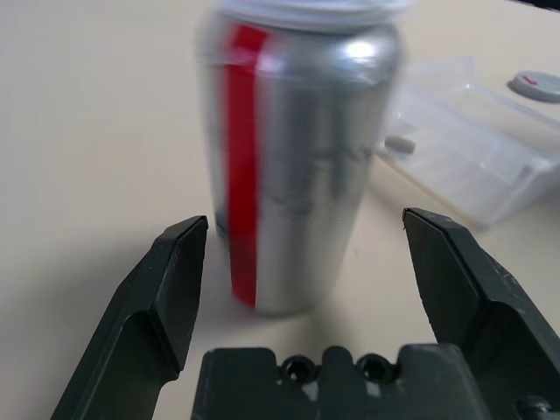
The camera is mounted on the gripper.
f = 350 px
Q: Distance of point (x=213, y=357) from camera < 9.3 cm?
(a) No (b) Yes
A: (b) Yes
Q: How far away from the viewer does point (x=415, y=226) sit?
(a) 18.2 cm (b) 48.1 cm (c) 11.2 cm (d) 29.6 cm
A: (c) 11.2 cm
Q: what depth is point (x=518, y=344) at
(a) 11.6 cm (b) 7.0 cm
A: (b) 7.0 cm
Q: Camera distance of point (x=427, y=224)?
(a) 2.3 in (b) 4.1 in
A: (b) 4.1 in
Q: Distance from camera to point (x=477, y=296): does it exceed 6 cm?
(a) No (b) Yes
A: (b) Yes
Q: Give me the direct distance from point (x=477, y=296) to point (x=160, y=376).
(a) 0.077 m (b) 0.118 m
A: (a) 0.077 m
